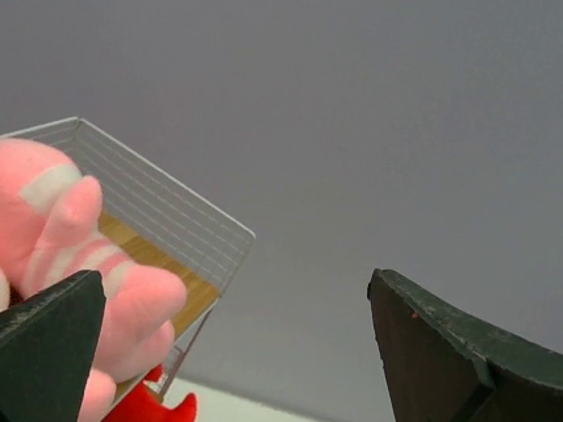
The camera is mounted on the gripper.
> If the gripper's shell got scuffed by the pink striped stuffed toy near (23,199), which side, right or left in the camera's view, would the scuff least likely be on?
right
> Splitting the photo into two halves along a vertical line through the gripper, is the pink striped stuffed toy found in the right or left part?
left
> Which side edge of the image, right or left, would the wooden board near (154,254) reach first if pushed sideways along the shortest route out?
left
